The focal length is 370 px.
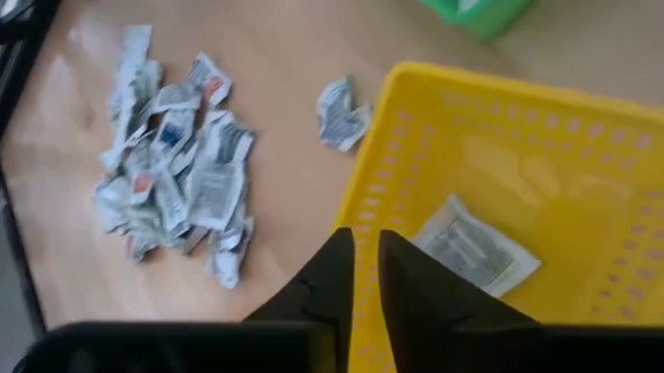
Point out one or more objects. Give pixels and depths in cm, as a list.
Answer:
- packet [474,246]: 16.3 cm

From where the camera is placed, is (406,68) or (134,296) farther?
(134,296)

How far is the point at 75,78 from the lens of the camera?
452 millimetres

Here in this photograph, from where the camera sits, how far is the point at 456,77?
14.1cm

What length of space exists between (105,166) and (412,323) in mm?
371

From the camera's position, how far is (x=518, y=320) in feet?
0.188

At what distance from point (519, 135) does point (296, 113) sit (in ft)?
0.487

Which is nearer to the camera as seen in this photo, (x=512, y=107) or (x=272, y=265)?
(x=512, y=107)

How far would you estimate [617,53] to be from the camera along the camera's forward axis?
0.160m

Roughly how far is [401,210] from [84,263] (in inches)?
15.02

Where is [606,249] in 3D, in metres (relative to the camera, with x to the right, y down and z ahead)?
(0.115, 0.026, 0.150)

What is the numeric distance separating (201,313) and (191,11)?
264mm

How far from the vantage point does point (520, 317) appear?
6.0 centimetres

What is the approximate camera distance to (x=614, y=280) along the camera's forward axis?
146mm

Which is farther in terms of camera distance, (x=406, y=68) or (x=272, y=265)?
(x=272, y=265)

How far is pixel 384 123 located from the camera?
0.526 feet

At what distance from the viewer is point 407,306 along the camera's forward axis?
80 millimetres

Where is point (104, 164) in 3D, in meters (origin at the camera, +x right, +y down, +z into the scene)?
(-0.224, -0.022, 0.359)
